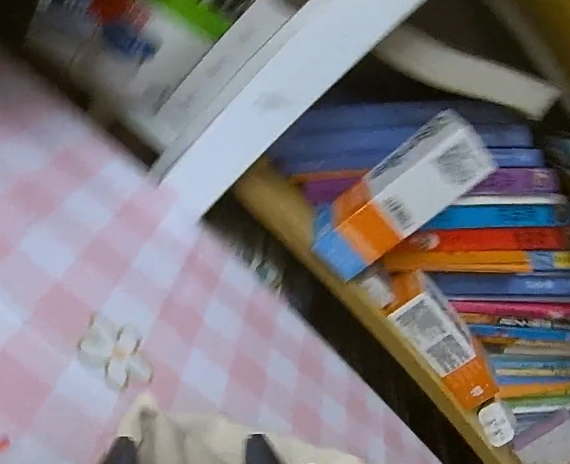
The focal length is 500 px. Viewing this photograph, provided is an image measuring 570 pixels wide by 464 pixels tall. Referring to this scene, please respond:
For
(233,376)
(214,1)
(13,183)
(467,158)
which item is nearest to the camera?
(13,183)

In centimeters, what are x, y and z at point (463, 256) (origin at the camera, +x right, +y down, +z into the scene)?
(16.2, 1.6, 43.5)

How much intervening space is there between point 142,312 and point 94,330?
0.123 ft

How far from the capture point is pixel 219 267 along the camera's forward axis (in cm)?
33.6

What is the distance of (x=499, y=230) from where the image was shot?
1.403ft

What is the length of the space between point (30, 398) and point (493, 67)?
366 millimetres

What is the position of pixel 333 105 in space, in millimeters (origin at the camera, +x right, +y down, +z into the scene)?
(43, -107, 413)

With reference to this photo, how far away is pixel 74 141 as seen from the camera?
0.31 metres

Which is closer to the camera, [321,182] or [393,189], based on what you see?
[393,189]

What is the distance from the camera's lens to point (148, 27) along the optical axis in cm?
36.6

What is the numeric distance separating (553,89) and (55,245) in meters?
0.37

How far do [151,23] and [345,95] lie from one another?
16.7 centimetres

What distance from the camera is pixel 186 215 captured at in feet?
1.14

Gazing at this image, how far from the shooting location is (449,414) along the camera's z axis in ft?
1.40

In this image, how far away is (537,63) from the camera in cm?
39.7

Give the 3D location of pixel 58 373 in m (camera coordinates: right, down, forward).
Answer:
(-0.093, 0.057, 0.185)

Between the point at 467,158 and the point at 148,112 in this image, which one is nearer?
the point at 467,158

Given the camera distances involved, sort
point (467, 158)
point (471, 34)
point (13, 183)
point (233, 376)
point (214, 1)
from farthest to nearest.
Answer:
point (214, 1)
point (471, 34)
point (467, 158)
point (233, 376)
point (13, 183)

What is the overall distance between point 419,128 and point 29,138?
0.30 metres

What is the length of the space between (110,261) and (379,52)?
237 millimetres

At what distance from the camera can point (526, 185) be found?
0.41 metres

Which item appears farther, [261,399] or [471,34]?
[471,34]

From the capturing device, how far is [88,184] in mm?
288
